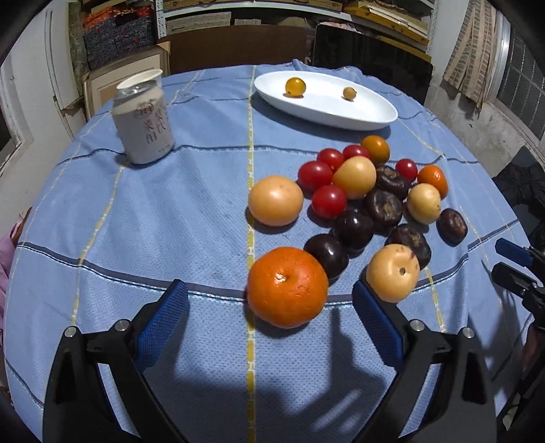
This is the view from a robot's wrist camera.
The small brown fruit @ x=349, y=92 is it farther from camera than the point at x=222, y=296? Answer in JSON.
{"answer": true}

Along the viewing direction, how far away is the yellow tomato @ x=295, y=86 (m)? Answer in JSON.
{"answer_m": 0.301}

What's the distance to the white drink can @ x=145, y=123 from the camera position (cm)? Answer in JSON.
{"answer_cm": 17.1}

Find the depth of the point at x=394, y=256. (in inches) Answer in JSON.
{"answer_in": 4.8}

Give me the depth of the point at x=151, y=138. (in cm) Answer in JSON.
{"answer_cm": 18.8}

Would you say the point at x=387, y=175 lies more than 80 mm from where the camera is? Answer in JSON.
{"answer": true}

